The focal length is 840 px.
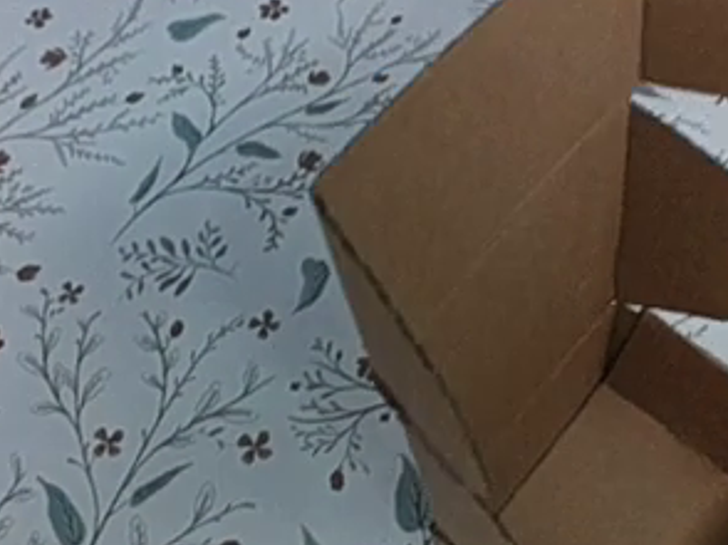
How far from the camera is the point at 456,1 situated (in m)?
0.45

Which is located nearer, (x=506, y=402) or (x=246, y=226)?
(x=506, y=402)

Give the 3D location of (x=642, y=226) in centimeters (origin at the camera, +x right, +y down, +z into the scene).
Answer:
(8.5, -1.4, 24.9)

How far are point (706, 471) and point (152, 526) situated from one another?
22.4 centimetres

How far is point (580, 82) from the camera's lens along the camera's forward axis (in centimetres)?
19.0

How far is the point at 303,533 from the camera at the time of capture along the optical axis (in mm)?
315

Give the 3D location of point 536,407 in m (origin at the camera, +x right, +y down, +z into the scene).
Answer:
(0.059, 0.046, 0.283)

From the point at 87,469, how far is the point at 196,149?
0.539ft

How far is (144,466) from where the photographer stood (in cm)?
32.9

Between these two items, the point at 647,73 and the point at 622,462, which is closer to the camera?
the point at 647,73

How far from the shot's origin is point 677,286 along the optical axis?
0.26m

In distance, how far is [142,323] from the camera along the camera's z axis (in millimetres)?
361

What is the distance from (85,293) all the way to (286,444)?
11.8 cm

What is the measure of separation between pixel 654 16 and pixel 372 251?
99 mm

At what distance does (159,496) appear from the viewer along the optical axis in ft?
1.06

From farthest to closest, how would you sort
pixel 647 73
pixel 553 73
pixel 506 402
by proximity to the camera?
1. pixel 506 402
2. pixel 647 73
3. pixel 553 73

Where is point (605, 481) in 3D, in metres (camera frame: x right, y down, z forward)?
(0.096, 0.082, 0.319)

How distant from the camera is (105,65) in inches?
17.27

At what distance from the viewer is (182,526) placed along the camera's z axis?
31.7cm

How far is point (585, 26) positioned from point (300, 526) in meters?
0.22

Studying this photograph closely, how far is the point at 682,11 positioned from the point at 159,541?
0.859 feet

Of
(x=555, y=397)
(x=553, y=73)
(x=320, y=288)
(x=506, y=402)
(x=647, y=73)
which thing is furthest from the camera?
(x=320, y=288)

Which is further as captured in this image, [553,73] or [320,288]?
[320,288]
